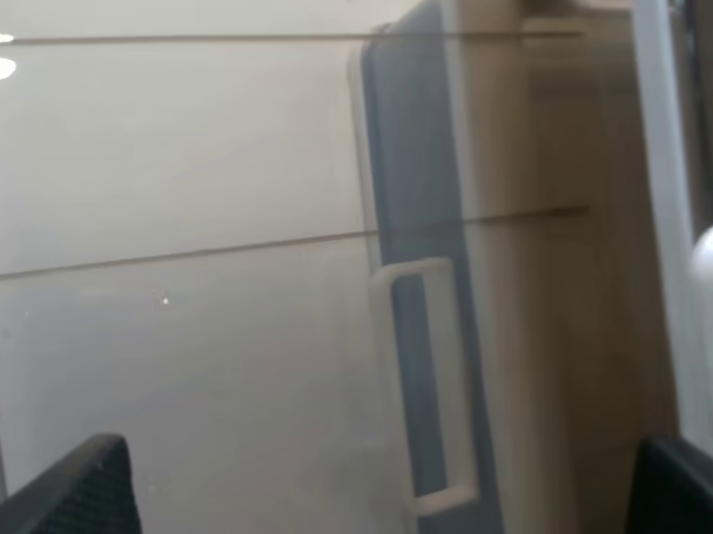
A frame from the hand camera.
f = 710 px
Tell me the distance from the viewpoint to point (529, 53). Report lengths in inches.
It's roughly 10.3 in from the lens.
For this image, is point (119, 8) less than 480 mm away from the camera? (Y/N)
Y
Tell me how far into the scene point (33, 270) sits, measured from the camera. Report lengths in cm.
I'd estimate 28.6 cm.
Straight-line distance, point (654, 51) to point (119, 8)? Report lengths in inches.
They're about 8.5 in apart.
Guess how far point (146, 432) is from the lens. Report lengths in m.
That's 0.303 m.
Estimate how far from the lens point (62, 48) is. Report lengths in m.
0.286 m from the camera.
